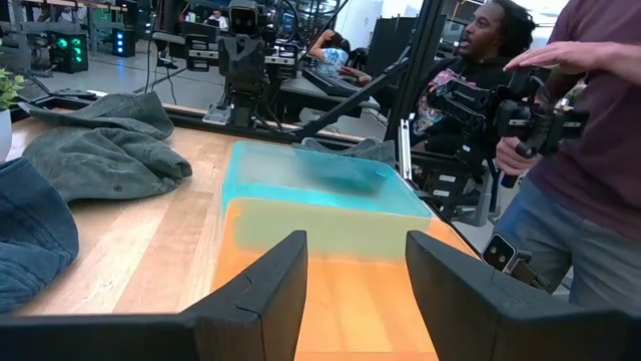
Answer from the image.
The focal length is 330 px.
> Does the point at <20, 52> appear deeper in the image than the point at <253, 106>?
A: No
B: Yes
B
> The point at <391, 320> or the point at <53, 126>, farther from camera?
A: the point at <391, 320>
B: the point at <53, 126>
B
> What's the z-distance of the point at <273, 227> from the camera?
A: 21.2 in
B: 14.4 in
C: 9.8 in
B
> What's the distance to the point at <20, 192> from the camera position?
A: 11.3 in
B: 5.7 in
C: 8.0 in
A
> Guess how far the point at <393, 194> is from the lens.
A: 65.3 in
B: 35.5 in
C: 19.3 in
C
